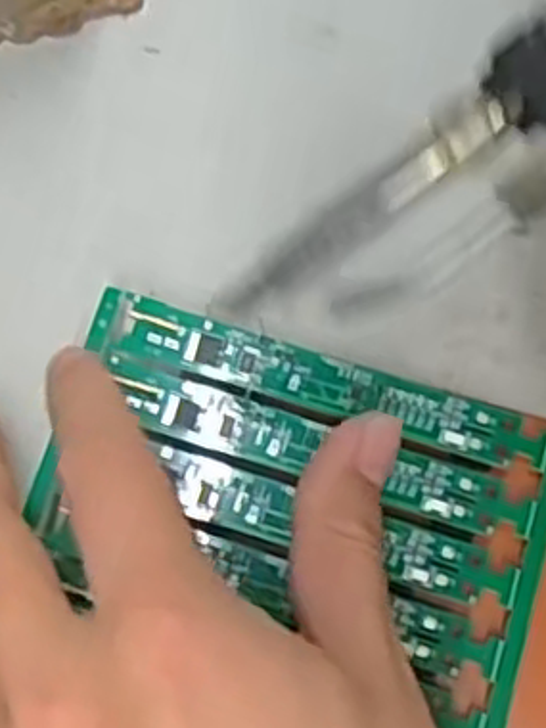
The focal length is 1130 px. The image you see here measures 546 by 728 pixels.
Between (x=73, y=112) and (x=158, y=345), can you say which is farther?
(x=73, y=112)

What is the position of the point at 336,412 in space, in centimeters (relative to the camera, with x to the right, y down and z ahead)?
(1.5, 1.2, 27.8)

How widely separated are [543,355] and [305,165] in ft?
0.266

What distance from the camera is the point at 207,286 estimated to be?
0.991ft

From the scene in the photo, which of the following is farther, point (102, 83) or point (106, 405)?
point (102, 83)

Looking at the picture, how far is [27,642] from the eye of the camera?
0.692 feet

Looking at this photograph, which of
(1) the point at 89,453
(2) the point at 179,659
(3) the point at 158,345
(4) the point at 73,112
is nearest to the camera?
(2) the point at 179,659

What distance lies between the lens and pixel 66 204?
1.012 ft

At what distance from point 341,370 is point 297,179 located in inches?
2.31

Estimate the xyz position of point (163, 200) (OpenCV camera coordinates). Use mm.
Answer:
(-30, -45, 308)

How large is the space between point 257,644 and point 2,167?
0.165 meters

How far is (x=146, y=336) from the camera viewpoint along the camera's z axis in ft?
0.926

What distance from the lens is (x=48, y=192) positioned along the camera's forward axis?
0.309 m

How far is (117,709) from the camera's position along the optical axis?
194mm

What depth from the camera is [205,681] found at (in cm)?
19.7

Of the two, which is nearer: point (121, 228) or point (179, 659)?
point (179, 659)

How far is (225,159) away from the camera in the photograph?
1.015 ft

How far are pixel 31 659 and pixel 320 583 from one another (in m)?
0.061

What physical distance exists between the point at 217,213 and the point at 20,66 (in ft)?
0.239

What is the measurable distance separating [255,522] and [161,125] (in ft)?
0.379

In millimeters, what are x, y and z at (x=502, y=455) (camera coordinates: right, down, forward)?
(56, 22, 279)

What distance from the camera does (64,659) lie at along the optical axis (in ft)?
0.678

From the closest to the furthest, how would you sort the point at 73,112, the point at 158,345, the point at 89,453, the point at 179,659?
the point at 179,659, the point at 89,453, the point at 158,345, the point at 73,112
